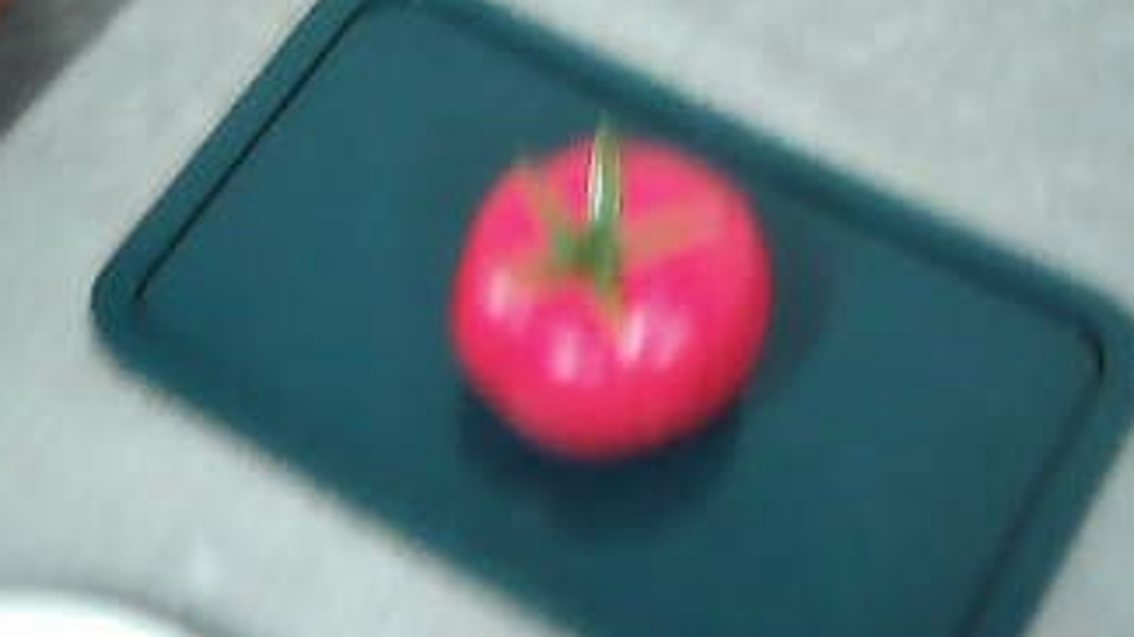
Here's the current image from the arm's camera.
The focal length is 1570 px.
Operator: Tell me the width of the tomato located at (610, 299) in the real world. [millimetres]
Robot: Around 78 millimetres, I'd say.
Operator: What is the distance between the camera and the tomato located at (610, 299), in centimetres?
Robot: Around 37.5 centimetres.
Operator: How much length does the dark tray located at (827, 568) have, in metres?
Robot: 0.263 metres end to end.
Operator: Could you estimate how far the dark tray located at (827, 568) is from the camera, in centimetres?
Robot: It's 41.1 centimetres away.
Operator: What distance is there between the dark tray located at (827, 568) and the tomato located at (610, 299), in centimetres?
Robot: Looks like 9.8 centimetres.
